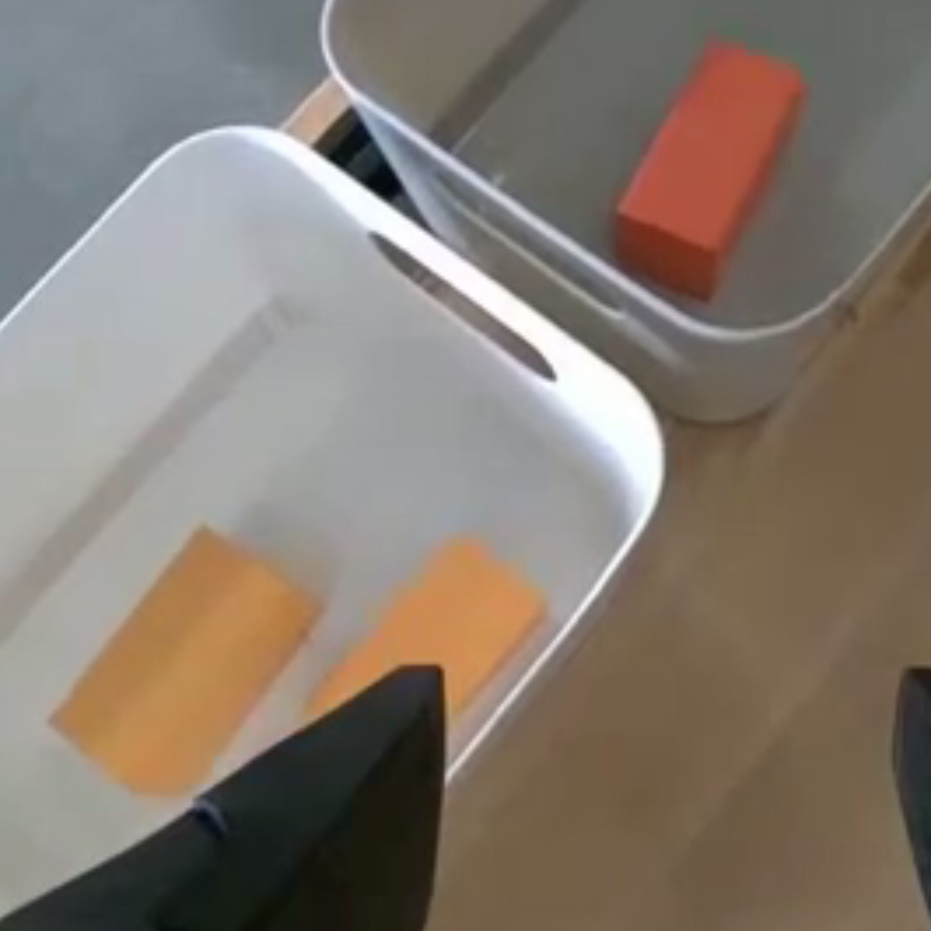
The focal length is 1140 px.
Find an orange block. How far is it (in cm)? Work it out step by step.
Position in the image: (705, 169)
Opposite edges: (657, 143), (761, 193)
Span in pixels = √((761 - 657)² + (193 - 143)²) = 115 px
Physical span ≈ 3.1 cm
Depth = focal length · physical span / span in pixels = 1140 · 3.1 / 115 = 30.7 cm
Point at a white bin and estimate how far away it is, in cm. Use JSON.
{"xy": [232, 379], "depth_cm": 31.8}
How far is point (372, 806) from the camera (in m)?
0.081
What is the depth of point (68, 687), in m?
0.301
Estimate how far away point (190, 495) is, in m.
0.312
